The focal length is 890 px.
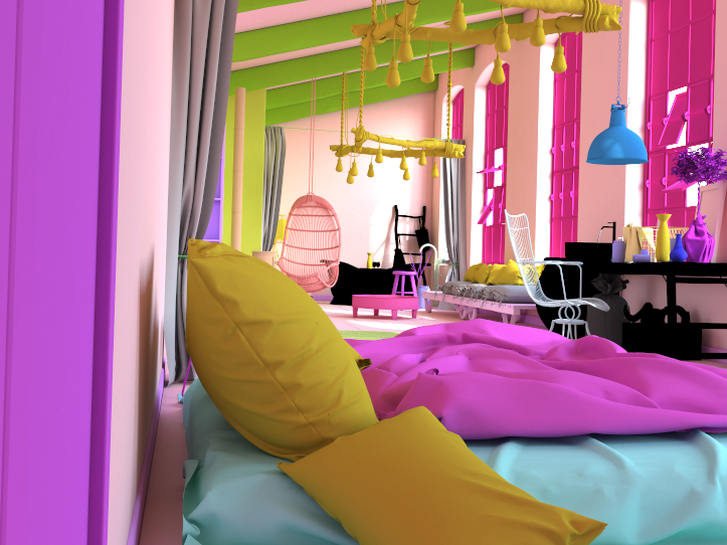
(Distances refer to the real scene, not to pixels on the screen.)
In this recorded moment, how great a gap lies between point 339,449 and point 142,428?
2.41ft

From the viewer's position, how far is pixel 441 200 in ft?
51.4

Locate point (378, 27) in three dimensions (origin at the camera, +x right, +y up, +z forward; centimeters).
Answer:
(11, 173, 627)

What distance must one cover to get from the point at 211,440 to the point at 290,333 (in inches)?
19.8

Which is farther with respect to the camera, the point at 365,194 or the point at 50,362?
the point at 365,194

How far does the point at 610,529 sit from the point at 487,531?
1.87ft

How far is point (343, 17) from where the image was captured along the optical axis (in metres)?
9.41

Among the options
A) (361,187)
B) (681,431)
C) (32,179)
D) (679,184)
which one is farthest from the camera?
(361,187)

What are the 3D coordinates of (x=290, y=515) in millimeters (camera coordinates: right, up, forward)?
(-183, -602, 2227)

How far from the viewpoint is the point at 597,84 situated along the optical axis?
9740mm

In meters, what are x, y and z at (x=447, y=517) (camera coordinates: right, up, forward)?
(0.18, -0.54, 1.98)

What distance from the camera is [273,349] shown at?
2346 mm

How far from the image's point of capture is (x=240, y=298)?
2.29 meters

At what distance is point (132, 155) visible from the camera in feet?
5.79

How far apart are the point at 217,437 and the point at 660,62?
24.7 feet

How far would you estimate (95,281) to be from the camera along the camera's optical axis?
1.27 meters

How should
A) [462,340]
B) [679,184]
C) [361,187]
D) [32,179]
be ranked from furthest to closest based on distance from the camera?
[361,187] → [679,184] → [462,340] → [32,179]

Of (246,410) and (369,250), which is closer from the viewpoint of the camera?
(246,410)

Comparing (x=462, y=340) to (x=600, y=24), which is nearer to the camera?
(x=462, y=340)

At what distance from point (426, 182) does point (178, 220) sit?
1106cm

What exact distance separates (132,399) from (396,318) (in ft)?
30.8

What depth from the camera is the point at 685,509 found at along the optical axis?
244 cm

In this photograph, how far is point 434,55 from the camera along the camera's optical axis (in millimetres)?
13795
